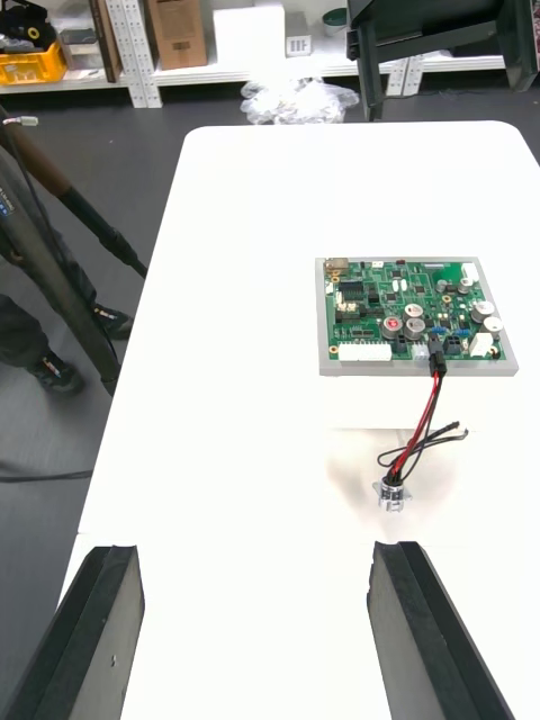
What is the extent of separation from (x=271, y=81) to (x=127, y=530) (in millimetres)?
2657

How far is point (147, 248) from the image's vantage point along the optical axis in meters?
1.848

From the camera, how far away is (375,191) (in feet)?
2.834

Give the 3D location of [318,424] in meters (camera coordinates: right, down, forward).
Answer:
(0.069, 0.086, 0.575)

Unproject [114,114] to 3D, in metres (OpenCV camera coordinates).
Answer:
(-0.896, -1.442, 2.580)

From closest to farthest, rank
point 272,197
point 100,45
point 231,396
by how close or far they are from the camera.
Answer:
1. point 231,396
2. point 272,197
3. point 100,45

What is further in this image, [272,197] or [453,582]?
[272,197]

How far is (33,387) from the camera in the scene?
5.222 ft

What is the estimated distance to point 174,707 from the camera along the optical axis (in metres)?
0.405

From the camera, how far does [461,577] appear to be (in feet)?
1.518

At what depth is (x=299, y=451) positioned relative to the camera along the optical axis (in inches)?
21.83

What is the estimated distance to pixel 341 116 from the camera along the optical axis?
228.8 centimetres

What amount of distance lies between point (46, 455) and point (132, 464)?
3.478 ft

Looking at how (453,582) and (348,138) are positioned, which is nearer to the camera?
(453,582)

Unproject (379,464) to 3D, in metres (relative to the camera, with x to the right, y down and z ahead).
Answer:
(0.138, 0.129, 0.535)

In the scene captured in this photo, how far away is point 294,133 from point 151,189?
1.286 metres

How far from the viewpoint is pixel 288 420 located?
58.1 centimetres

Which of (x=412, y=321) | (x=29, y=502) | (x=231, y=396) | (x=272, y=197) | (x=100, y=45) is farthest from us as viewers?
(x=100, y=45)

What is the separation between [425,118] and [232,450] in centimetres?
248.1

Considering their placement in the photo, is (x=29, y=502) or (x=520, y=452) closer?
(x=520, y=452)

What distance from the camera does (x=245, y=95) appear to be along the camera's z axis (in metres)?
2.485

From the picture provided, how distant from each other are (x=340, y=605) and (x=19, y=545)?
1.172 meters

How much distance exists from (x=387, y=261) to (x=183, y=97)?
8.807 ft
